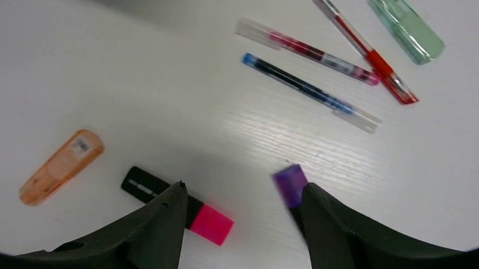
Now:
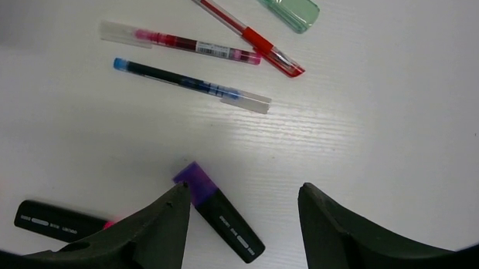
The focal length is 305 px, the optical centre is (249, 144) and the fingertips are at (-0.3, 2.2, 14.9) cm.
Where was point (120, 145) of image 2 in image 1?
[231, 134]
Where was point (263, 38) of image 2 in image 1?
[385, 62]
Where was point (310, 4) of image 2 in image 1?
[437, 39]
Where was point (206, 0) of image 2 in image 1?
[341, 17]
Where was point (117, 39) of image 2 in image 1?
[250, 36]
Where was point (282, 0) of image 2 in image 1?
[410, 30]
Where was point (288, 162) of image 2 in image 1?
[384, 184]
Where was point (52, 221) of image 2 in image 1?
[156, 191]
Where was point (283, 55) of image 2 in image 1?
[401, 81]
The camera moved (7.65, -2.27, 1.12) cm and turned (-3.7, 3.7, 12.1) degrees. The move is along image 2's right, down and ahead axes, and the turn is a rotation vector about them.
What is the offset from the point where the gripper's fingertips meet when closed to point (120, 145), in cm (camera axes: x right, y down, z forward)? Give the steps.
Same point in image 1: (231, 134)
Lens distortion: small
Without the rotation = (231, 134) rotated by (3.7, -3.7, -12.1) degrees = (207, 120)
Parallax in x = 207 - 120 = 87 px
Pixels from centre = 207 - 249 = -42 px
Depth = (focal length × move right - pixels from centre × move ahead) / parallax = (305 × 7.65 - (-42) × 1.12) / 87 = (2333.25 - (-47.04)) / 87 = 2380.29 / 87 = 27.4 cm
Right of the camera = (x - centre x) × depth / focal length = (120 - 249) × 27.4 / 305 = -11.6 cm
Down from the camera = (y - centre y) × depth / focal length = (145 - 144) × 27.4 / 305 = 0.1 cm
From the fingertips = (right, down, depth) - fingertips = (-11.6, 0.1, 27.4) - (-0.3, 2.2, 14.9) = (-11.3, -2.1, 12.5) cm
Between the fingers? no
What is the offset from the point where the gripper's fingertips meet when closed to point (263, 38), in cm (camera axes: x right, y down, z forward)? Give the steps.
Same point in image 1: (385, 62)
Lens distortion: small
Without the rotation = (385, 62) rotated by (3.7, -3.7, -12.1) degrees = (343, 18)
Parallax in x = 343 - 263 = 80 px
Pixels from centre = 343 - 249 = 94 px
Depth = (focal length × move right - pixels from centre × move ahead) / parallax = (305 × 7.65 - 94 × 1.12) / 80 = (2333.25 - 105.28) / 80 = 2227.97 / 80 = 27.8 cm
Right of the camera = (x - centre x) × depth / focal length = (263 - 249) × 27.8 / 305 = 1.3 cm
Down from the camera = (y - centre y) × depth / focal length = (38 - 144) × 27.8 / 305 = -9.7 cm
From the fingertips = (right, down, depth) - fingertips = (1.3, -9.7, 27.8) - (-0.3, 2.2, 14.9) = (1.6, -11.9, 12.9) cm
Between the fingers? no
